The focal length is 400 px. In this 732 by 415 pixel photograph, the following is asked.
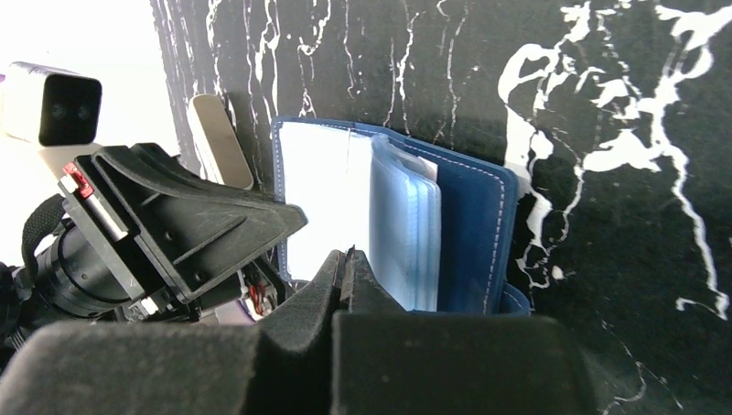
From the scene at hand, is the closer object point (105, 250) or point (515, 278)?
point (515, 278)

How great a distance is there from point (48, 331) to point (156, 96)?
68.1 centimetres

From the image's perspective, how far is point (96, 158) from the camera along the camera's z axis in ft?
0.72

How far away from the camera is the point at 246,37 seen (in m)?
0.29

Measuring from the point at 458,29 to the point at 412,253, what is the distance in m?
0.08

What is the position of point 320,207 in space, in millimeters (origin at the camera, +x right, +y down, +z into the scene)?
(-25, 0, 216)

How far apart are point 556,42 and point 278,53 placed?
190 mm

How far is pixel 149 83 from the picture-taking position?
1.981 feet

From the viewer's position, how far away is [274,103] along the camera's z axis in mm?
282

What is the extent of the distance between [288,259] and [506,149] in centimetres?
15.2

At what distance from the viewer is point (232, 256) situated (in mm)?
236

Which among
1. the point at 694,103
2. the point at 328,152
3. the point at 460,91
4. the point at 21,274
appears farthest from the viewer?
the point at 21,274

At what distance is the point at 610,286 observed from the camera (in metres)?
0.12

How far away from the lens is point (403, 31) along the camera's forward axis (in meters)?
0.16

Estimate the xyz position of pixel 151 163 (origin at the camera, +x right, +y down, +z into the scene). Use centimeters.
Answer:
(-13.4, -2.7, 24.7)

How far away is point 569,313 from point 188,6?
42.4 centimetres

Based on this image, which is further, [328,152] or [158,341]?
[328,152]

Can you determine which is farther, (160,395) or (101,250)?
(101,250)

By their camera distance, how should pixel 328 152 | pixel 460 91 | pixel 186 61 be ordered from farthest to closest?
1. pixel 186 61
2. pixel 328 152
3. pixel 460 91

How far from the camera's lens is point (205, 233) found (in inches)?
9.19

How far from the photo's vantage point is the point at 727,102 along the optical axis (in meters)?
0.09

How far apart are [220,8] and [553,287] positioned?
1.046 ft

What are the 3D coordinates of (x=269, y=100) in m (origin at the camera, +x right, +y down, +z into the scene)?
(-0.070, -0.078, 0.289)
